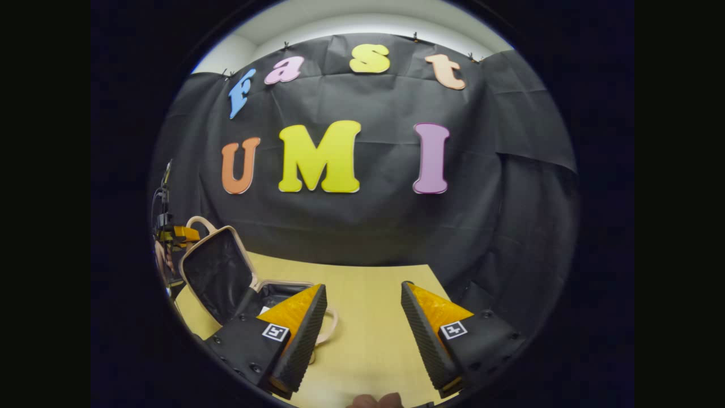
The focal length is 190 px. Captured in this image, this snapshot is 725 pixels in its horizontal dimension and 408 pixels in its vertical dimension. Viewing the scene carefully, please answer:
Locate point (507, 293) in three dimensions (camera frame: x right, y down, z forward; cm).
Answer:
(76.3, 42.8, 66.2)

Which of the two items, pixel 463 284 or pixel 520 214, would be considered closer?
pixel 520 214

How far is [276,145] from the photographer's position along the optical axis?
0.721 metres

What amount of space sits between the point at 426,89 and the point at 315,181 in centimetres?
69.0

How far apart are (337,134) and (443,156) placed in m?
0.453

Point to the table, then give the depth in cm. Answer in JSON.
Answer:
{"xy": [368, 340], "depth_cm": 42.7}

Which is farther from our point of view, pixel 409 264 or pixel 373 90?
pixel 409 264

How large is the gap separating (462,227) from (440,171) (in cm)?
31.0

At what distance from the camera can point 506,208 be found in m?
0.723

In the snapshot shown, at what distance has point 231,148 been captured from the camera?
2.419 feet

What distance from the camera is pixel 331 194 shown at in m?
0.769

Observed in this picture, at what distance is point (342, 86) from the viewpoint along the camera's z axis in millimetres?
613

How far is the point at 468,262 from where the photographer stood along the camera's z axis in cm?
83.6

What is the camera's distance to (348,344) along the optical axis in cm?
41.0

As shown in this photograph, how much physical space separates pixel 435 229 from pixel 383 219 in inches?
9.60

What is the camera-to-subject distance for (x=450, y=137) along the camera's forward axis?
652 millimetres

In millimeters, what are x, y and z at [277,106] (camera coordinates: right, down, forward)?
(-387, -610, 654)
